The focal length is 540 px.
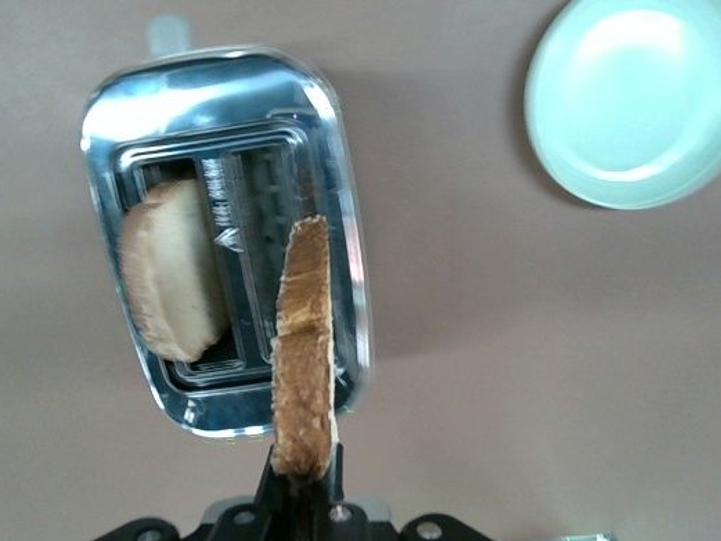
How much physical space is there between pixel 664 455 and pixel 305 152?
0.559m

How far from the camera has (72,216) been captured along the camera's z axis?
1.611 ft

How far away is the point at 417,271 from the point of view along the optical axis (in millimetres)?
530

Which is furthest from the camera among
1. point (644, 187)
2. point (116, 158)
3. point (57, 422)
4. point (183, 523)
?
point (183, 523)

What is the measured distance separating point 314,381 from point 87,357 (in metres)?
0.490

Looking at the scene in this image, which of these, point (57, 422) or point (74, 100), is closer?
point (74, 100)

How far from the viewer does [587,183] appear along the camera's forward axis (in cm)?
49.8

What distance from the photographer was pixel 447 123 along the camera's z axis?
1.597ft

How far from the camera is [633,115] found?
0.487 metres

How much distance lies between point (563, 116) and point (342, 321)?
0.948 ft

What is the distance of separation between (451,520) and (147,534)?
0.206ft

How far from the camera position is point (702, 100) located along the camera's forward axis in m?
0.484

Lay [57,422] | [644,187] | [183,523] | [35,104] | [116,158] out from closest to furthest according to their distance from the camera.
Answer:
[116,158]
[35,104]
[644,187]
[57,422]
[183,523]

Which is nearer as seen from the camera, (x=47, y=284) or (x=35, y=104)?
(x=35, y=104)

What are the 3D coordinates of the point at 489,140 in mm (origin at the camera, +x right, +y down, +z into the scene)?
(117, -119, 494)

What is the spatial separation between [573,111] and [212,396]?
0.387 m

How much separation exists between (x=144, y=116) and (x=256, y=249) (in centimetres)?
9.9

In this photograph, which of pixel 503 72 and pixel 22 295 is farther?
pixel 22 295

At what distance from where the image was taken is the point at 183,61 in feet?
0.964

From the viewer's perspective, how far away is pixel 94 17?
0.441 metres

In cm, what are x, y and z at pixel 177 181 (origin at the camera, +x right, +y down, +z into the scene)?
(-11.0, -5.3, 31.7)

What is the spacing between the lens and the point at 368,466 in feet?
1.972

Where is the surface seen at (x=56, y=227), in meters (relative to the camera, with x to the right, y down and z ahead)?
(-0.288, -0.041, 0.494)
